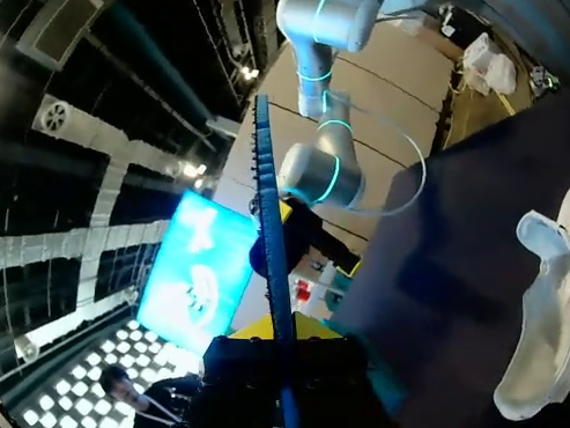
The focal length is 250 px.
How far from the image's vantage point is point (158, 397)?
88.1 centimetres

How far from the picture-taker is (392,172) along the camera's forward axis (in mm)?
2168

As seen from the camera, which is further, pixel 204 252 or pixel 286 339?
pixel 204 252

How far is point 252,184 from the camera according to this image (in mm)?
2272

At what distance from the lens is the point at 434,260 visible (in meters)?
0.502

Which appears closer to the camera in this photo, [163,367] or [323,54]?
[323,54]

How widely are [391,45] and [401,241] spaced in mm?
2521

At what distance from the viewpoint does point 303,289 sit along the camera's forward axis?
6.306ft

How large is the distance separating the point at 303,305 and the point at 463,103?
8.335ft

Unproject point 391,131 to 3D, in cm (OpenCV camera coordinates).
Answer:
(103.5, -81.3, 213.7)

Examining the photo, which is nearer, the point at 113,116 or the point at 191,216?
the point at 191,216

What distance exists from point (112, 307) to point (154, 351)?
5.881 feet

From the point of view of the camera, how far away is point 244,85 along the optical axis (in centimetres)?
679.2

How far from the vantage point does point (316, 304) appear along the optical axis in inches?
73.57

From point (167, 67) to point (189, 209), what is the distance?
4.225m

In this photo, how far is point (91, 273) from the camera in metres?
4.229

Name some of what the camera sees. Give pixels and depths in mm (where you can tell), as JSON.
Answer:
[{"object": "shoe", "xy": [562, 294]}, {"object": "insole", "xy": [274, 260], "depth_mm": 86}]

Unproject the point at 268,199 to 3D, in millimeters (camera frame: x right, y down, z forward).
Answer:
(-6, -5, 90)
